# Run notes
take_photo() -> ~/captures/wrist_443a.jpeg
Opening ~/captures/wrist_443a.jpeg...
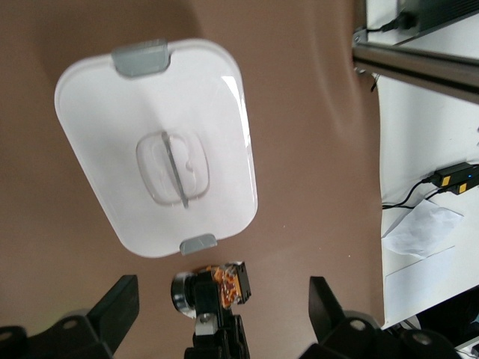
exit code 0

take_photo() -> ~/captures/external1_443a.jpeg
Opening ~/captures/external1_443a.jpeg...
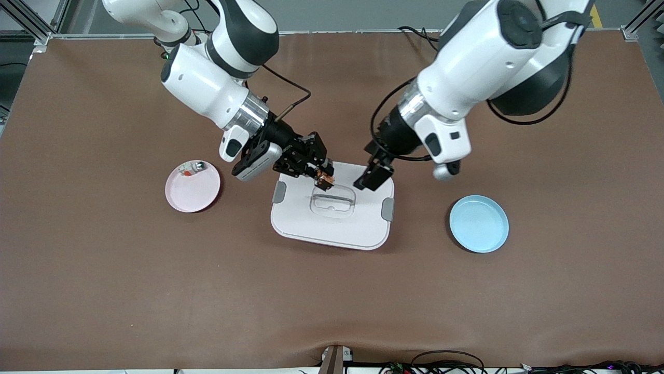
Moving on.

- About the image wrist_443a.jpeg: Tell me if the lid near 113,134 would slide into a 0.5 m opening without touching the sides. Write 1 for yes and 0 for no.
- 1
